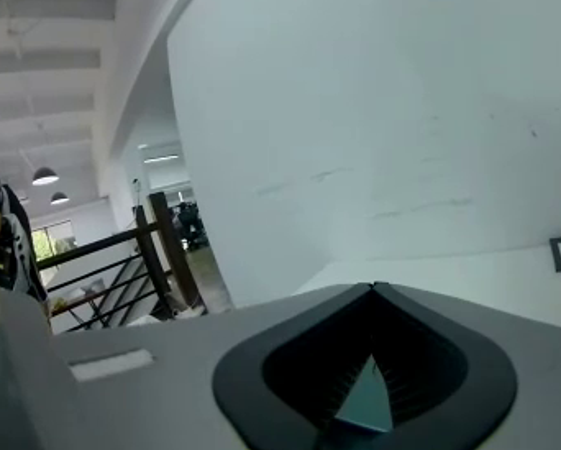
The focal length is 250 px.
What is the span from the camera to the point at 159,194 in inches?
95.29

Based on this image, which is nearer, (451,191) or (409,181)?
(451,191)

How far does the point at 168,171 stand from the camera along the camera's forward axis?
15.993 feet

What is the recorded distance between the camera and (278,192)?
2.970ft

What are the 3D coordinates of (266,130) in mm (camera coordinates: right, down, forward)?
(-60, -317, 842)

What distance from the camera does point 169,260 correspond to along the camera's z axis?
2.58 metres

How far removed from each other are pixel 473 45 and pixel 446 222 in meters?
0.41

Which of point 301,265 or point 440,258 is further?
point 301,265

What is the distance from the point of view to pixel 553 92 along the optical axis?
223mm

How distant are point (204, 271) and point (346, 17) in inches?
164.72

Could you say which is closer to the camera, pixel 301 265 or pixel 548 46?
pixel 548 46

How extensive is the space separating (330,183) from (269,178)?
273 mm

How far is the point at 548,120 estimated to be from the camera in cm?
25.2

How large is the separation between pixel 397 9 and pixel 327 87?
0.28 metres

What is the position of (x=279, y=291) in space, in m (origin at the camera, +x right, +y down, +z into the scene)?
(-0.010, 0.292, 1.152)

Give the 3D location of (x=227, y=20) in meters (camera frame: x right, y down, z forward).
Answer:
(-0.280, -0.779, 0.834)

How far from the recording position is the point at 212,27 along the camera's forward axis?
92.1cm

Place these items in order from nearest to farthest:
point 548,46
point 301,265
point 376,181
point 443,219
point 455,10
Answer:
point 548,46 → point 455,10 → point 443,219 → point 376,181 → point 301,265

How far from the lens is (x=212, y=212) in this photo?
1.36 m

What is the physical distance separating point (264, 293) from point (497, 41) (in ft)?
4.23

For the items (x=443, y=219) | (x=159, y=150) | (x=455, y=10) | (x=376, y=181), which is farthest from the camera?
(x=159, y=150)

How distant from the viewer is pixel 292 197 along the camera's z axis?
85.7 centimetres

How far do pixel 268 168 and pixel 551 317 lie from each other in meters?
0.88
